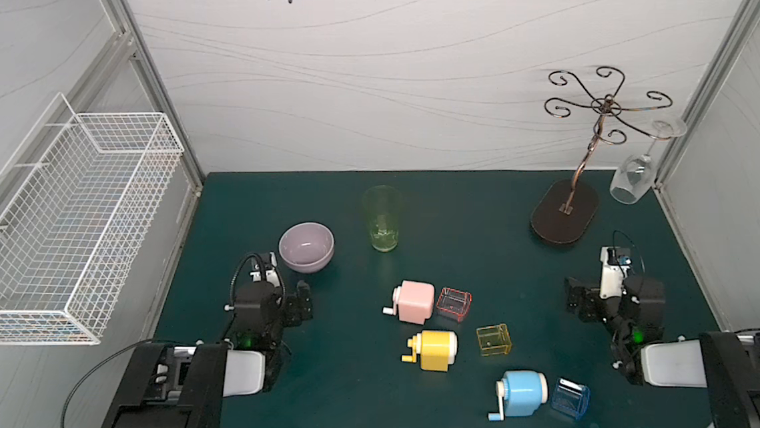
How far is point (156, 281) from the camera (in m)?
1.090
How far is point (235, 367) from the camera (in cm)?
60.9
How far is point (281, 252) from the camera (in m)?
1.019
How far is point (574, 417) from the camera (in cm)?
85.8
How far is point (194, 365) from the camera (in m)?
0.497
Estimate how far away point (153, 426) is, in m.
0.455
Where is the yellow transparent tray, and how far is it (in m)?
(498, 337), 0.966 m
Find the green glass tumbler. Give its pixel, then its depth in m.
(384, 218), 1.015 m
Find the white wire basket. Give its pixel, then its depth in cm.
(79, 201), 75.6 cm
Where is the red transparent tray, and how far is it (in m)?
(456, 307), 0.995 m
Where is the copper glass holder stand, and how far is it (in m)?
(568, 209), 1.144 m
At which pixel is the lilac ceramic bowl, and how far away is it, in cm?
(307, 246), 104.7 cm
